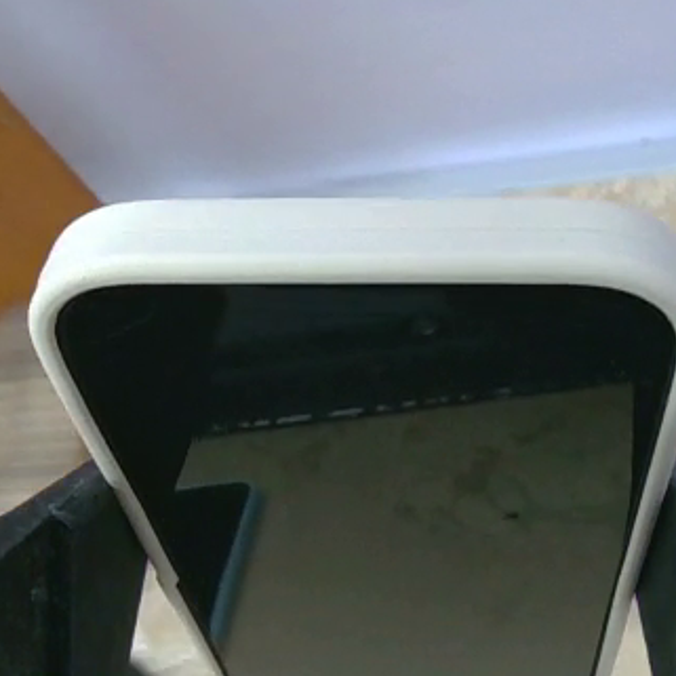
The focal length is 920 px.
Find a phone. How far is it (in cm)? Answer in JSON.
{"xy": [373, 382], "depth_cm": 10.5}
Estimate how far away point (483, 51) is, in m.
0.454
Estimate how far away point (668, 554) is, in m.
0.122
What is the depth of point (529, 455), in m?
0.113
